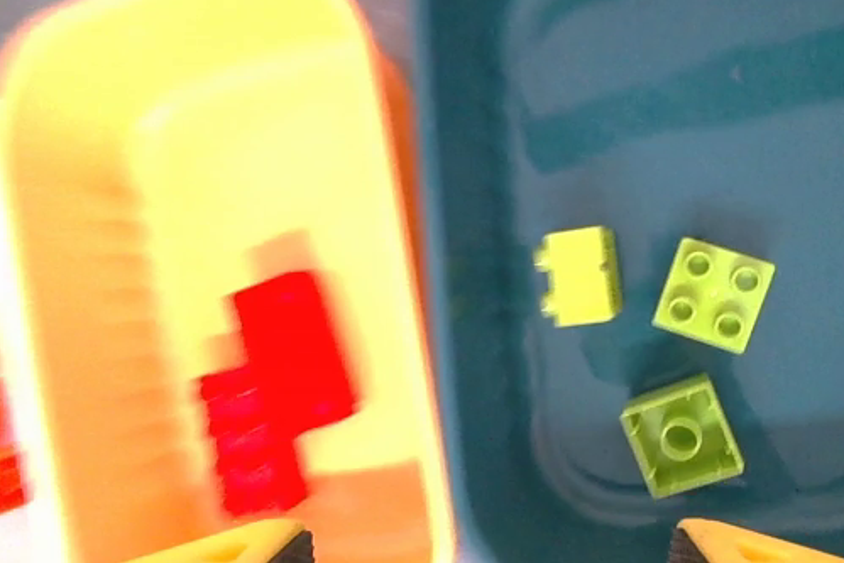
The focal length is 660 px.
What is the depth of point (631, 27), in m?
0.244
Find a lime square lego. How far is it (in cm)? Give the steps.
Pixel: (714, 288)
Opposite edges: (666, 279), (759, 310)
Size in pixels = √((759 - 666)² + (310 - 279)²) = 98 px
Real size ≈ 3.2 cm
Distance = focal length · real size / size in pixels = 660 · 3.2 / 98 = 21.6 cm
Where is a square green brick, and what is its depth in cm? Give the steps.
Pixel: (677, 428)
Opposite edges: (661, 389), (699, 485)
Size in pixels = √((699 - 661)² + (485 - 389)²) = 103 px
Real size ≈ 3.5 cm
Distance = focal length · real size / size in pixels = 660 · 3.5 / 103 = 22.4 cm
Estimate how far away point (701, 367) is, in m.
0.244
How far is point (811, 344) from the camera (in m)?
0.233
